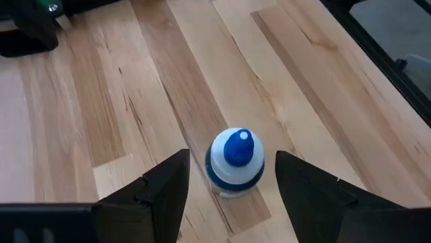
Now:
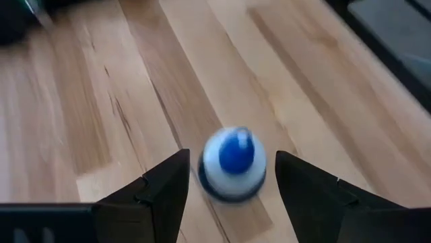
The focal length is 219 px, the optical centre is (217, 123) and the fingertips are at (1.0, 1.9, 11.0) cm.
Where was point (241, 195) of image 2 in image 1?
[242, 186]
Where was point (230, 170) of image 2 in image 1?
[232, 166]
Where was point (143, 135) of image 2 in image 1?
[153, 130]
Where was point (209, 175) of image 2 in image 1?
[215, 169]
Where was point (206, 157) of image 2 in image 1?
[213, 152]
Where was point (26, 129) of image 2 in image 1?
[48, 122]
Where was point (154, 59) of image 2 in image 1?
[164, 59]
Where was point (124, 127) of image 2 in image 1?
[137, 123]
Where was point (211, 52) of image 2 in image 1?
[217, 55]
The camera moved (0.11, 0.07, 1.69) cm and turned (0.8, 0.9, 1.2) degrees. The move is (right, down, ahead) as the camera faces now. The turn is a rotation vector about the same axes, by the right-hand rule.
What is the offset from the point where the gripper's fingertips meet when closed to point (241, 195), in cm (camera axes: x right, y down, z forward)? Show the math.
Match in image 1: (242, 186)
Lens distortion: small
Corrected for the turn = (242, 186) rotated by (-0.8, -0.9, -1.2) degrees = (240, 189)
Parallax in y = 189 - 195 = -6 px, too small to triangulate
Estimated depth ≈ 9.2 cm
Right of the camera = (x - centre x) × depth / focal length = (241 - 217) × 9.2 / 219 = 1.0 cm
Down from the camera = (y - centre y) × depth / focal length = (195 - 123) × 9.2 / 219 = 3.0 cm
Offset = (right, down, depth) - fingertips = (1.0, 3.0, 9.2) - (1.0, 1.9, 11.0) = (0.0, 1.1, -1.8) cm
If I closed now, would that point be between the fingertips? yes
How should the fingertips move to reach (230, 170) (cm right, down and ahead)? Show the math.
Match in image 1: (232, 166)
Lens distortion: small
Corrected for the turn = (232, 166) rotated by (-0.8, -0.9, -1.2) degrees = (230, 169)
Parallax in y = 169 - 170 = -1 px, too small to triangulate
Estimated depth ≈ 8.4 cm
Right of the camera = (x - centre x) × depth / focal length = (230 - 217) × 8.4 / 219 = 0.5 cm
Down from the camera = (y - centre y) × depth / focal length = (170 - 123) × 8.4 / 219 = 1.8 cm
Offset = (right, down, depth) - fingertips = (0.5, 1.8, 8.4) - (1.0, 1.9, 11.0) = (-0.5, -0.1, -2.6) cm
If I closed now, would that point be between the fingertips? yes
